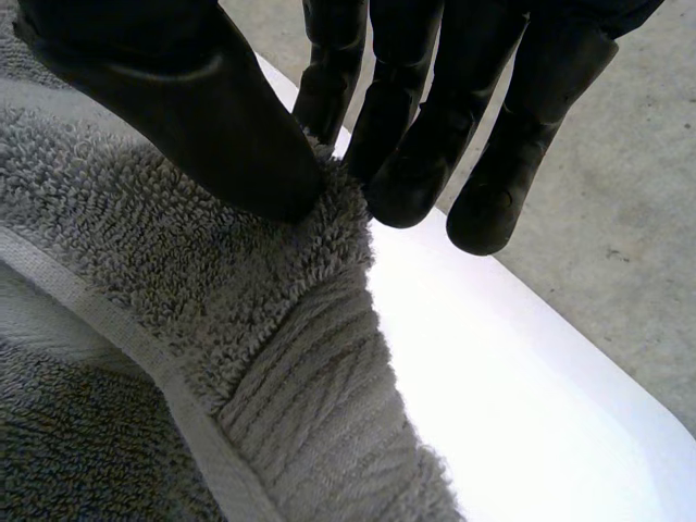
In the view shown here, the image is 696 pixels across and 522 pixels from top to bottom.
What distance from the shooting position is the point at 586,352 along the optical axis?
53.8 centimetres

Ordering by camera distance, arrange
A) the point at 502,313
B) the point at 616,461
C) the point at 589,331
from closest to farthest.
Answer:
1. the point at 616,461
2. the point at 502,313
3. the point at 589,331

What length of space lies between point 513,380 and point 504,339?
6.2 cm

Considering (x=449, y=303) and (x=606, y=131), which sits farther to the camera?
(x=606, y=131)

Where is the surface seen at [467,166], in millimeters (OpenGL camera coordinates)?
(172, 127, -599)

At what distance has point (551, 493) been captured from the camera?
0.270 m

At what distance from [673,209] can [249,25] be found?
0.659 meters

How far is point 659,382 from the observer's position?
1.856 ft

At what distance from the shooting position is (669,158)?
0.501m

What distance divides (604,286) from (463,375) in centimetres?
35.2

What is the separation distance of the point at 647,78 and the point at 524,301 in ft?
0.968

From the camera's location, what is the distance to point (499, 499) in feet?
0.793

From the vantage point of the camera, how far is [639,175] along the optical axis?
0.518m

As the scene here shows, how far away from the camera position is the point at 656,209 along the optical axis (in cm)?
51.9

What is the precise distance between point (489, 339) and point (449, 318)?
0.150 feet

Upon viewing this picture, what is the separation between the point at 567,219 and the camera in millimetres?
564

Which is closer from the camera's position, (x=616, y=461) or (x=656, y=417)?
(x=616, y=461)

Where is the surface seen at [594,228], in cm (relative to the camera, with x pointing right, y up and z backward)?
(32.5, 3.7, -55.4)

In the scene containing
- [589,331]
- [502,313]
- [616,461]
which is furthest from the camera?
[589,331]

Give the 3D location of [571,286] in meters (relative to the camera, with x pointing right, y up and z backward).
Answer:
(0.311, -0.040, -0.583)

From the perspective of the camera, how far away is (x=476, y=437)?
27.8cm

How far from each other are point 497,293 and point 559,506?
28.0 centimetres

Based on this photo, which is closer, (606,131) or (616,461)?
(616,461)
